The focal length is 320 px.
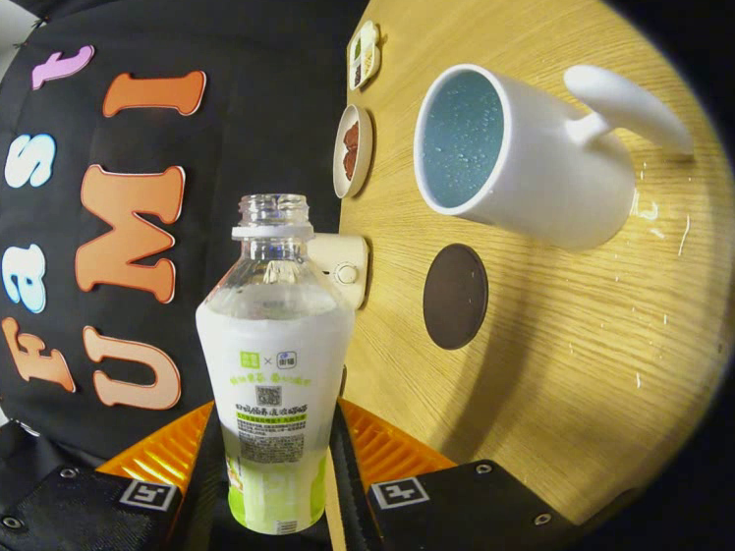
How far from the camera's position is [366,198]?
0.496 m

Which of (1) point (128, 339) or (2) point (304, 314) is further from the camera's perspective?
(1) point (128, 339)

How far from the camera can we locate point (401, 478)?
77 mm

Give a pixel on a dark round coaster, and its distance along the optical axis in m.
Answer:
[456,297], 0.233 m

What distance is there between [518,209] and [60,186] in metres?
0.931

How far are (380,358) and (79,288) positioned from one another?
0.745m

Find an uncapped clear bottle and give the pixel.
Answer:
[275,350]

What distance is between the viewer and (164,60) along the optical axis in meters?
0.525

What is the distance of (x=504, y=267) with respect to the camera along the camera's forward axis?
0.183m

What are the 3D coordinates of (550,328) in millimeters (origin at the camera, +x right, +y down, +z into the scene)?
(95, 29, 141)

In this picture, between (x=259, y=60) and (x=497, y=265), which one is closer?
(x=497, y=265)

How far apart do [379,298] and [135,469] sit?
34.5cm

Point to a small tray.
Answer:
(364,54)

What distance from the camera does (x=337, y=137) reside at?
65.1 centimetres

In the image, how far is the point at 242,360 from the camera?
0.093m

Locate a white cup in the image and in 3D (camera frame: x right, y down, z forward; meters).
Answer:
(515, 158), at (0.041, -0.034, 0.074)

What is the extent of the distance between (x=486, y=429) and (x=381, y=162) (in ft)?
1.295

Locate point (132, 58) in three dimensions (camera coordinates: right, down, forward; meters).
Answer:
(-0.567, -0.699, 0.494)

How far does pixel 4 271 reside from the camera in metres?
0.480

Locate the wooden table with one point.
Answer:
[575, 379]

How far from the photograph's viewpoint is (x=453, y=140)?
0.120 metres

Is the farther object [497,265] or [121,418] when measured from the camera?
[121,418]
